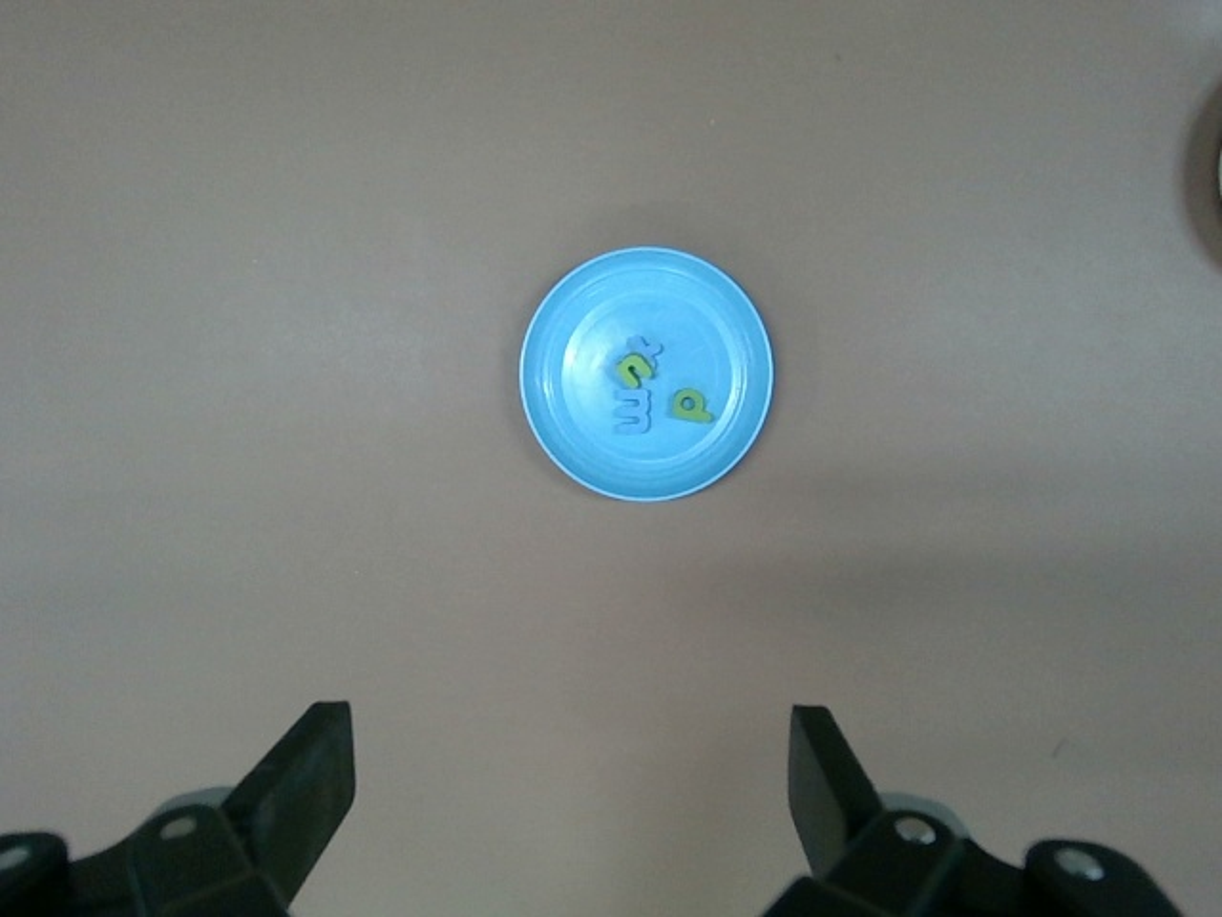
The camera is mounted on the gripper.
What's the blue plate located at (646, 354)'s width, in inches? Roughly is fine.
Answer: 8 in
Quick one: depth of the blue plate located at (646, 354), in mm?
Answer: 599 mm
